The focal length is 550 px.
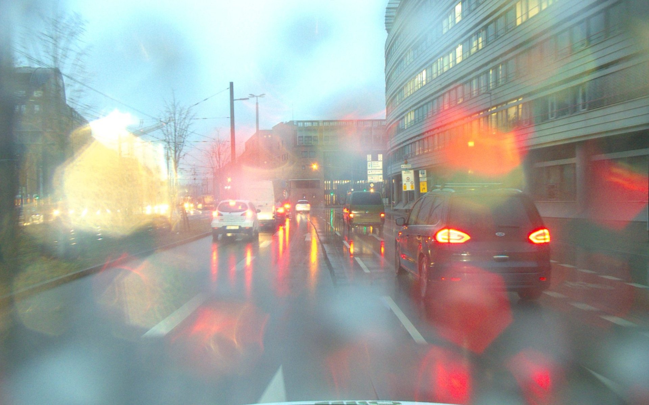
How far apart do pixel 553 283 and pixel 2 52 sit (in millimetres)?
9911

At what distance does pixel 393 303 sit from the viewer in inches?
322

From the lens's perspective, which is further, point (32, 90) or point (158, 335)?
point (32, 90)

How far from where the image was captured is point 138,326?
670 centimetres

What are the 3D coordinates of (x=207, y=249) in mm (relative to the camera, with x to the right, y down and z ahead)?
(-4891, 1923, 21807)

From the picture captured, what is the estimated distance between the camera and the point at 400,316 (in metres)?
7.34

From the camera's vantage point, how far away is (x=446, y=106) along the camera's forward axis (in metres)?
37.1

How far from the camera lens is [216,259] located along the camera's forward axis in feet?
71.6

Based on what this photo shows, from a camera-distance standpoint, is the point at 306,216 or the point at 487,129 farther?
the point at 306,216

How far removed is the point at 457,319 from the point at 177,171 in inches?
750

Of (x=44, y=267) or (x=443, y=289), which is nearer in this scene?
(x=443, y=289)

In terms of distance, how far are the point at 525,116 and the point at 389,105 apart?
43.2 meters

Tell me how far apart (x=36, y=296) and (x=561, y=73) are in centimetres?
3400

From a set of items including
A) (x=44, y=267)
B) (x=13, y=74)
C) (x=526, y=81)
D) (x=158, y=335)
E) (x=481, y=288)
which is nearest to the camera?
(x=158, y=335)

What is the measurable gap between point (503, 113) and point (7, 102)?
3196cm

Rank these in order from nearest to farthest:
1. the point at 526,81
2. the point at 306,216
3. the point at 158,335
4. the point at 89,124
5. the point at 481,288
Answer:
the point at 158,335, the point at 481,288, the point at 89,124, the point at 526,81, the point at 306,216

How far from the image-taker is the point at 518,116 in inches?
1426

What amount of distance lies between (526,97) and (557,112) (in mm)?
2174

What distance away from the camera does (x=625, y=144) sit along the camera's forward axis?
28.1 m

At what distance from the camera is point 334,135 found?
261ft

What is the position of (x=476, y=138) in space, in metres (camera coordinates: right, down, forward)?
(9.92, -3.91, 37.01)

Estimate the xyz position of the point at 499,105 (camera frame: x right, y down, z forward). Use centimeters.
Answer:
(1127, -592, 3629)

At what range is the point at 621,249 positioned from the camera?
16.9 metres
